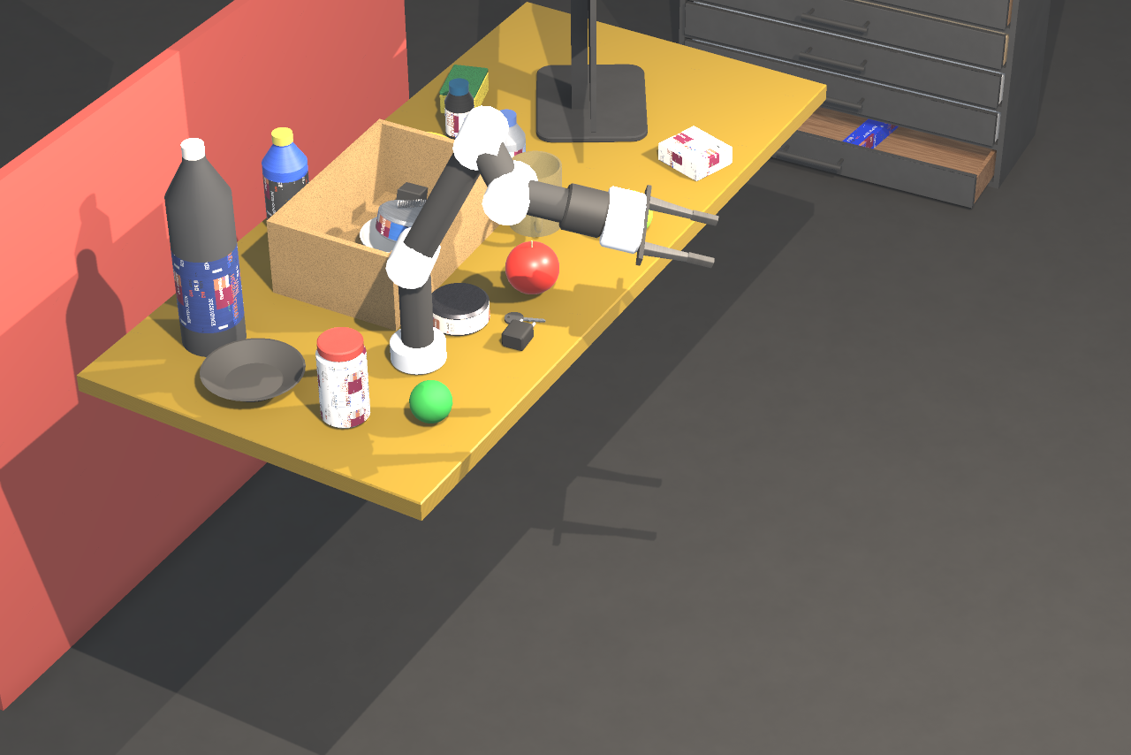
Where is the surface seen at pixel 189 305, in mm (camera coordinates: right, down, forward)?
(-502, -96, 3443)

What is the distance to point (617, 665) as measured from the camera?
160.30 inches

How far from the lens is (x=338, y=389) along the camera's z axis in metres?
3.315

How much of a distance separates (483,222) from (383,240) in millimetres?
146

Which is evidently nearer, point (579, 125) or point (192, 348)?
point (192, 348)

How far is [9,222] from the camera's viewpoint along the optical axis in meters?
3.646

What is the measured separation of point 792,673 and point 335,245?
1082 mm

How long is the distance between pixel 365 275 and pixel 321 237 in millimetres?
79

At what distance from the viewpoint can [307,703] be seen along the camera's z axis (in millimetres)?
4010

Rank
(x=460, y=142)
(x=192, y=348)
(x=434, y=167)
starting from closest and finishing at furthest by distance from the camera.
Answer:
(x=460, y=142), (x=192, y=348), (x=434, y=167)

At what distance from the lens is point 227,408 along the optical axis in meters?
3.398

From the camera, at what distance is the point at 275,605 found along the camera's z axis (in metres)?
4.191

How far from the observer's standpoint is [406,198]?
12.108 ft

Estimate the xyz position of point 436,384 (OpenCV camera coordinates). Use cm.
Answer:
(-16.7, 0.9, 334.4)

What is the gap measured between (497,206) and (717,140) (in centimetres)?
73.9

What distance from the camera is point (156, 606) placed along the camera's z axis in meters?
4.192

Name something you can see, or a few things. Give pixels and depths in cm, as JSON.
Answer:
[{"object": "bottle", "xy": [204, 254], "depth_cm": 338.7}, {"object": "key", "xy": [519, 316], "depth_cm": 355.0}]

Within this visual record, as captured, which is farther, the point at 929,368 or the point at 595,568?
the point at 929,368
